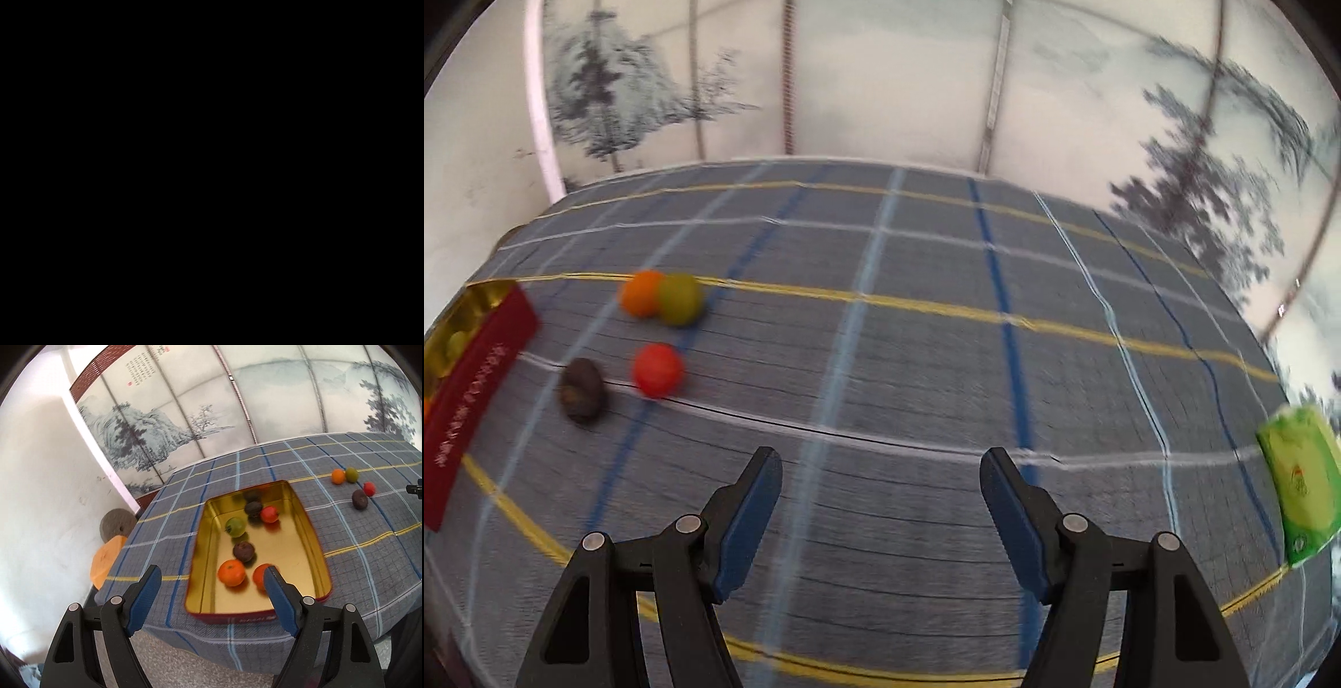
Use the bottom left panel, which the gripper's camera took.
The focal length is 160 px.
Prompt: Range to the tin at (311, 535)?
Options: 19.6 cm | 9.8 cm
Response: 19.6 cm

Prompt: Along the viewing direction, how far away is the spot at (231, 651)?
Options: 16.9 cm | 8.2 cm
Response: 16.9 cm

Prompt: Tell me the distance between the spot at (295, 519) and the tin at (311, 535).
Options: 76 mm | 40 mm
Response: 76 mm

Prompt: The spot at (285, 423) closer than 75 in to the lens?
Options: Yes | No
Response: Yes

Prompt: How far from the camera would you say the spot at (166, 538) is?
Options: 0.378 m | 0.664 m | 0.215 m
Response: 0.378 m

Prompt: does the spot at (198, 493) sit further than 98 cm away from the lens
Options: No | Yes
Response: No

